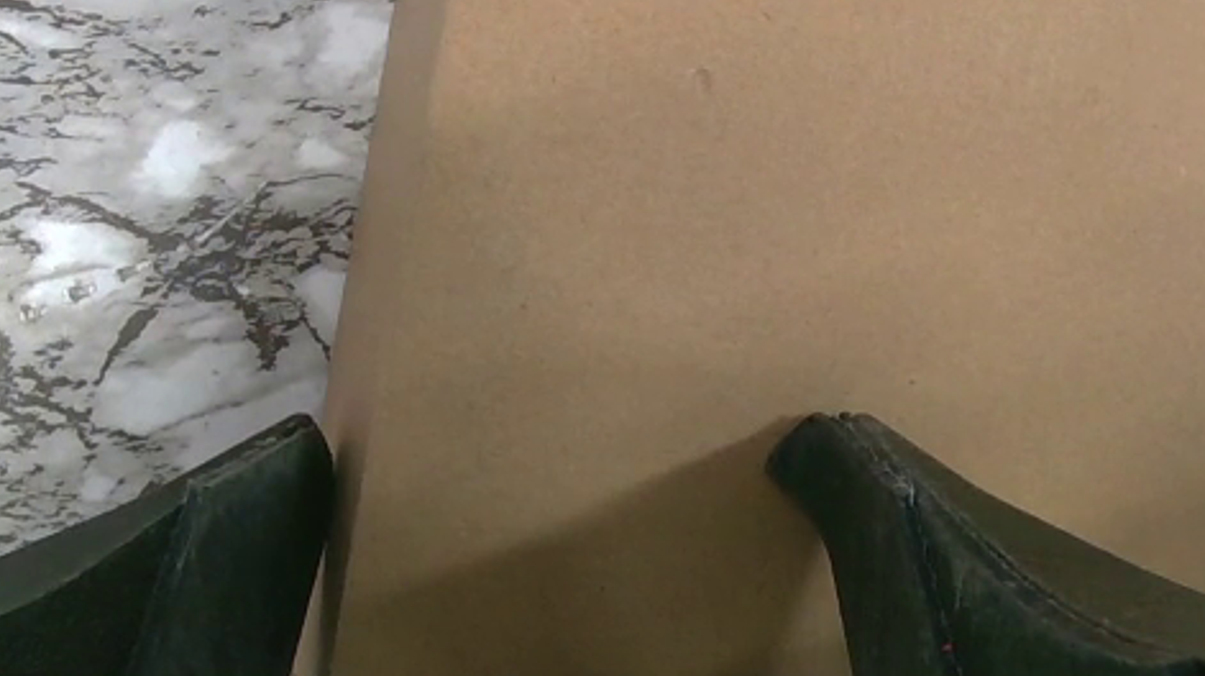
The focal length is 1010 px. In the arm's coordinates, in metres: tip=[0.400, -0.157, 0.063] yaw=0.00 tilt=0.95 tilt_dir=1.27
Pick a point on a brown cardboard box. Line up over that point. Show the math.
Brown cardboard box: pixel (878, 49)
Spot straight below the gripper: (574, 437)
Gap right in the picture ≈ 0.042 m
Gap up in the picture ≈ 0.058 m
Picture right, in the arm's axes = (cos(yaw), sin(yaw)) = (cos(0.00), sin(0.00)) = (1.000, 0.000)
Picture up, in the arm's axes = (-sin(yaw), cos(yaw)) = (0.000, 1.000)
Move = gap right · picture right + gap up · picture up = 0.042 · (1.000, 0.000) + 0.058 · (0.000, 1.000) = (0.042, 0.058) m
Target = tip + move = (0.400, -0.157) + (0.042, 0.058) = (0.442, -0.099) m
Length of the move = √(0.042² + 0.058²) = 0.072 m
Lined up before moving (within 0.02 m)? 0.072 ≥ 0.02, so no
